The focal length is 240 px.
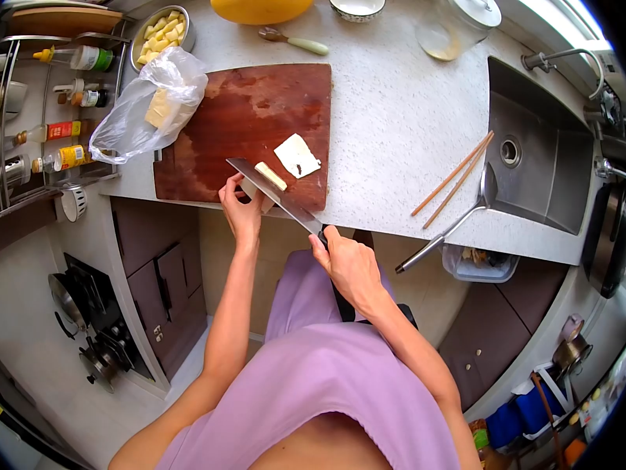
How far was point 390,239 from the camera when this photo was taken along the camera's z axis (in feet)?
4.372

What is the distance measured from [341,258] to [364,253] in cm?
3.9

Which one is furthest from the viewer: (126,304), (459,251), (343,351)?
(126,304)

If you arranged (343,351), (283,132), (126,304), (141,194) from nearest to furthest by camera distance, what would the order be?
(343,351) → (283,132) → (141,194) → (126,304)

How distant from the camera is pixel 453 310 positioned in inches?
60.55

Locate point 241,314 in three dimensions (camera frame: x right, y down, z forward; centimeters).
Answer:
(-11.4, 12.9, 36.4)

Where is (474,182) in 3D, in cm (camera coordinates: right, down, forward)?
(34.8, -10.8, 42.1)

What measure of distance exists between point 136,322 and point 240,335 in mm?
824

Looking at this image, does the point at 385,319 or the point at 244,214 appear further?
the point at 244,214

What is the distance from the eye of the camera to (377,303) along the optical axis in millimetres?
324

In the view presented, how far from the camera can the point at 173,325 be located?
112.4 centimetres

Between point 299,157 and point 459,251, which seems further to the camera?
point 459,251

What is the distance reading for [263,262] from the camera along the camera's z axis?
1.446 meters

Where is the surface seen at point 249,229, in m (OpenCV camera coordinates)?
(-0.104, -0.009, 0.382)

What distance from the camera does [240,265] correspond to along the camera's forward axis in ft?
1.218

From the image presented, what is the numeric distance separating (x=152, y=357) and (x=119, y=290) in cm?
45.1

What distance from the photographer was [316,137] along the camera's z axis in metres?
0.407

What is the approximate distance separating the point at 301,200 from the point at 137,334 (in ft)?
3.252

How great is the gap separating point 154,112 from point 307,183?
33.1cm

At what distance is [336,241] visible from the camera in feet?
1.120

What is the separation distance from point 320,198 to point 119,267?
0.809 m

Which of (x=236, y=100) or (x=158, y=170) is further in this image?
(x=158, y=170)

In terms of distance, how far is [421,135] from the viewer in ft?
1.326
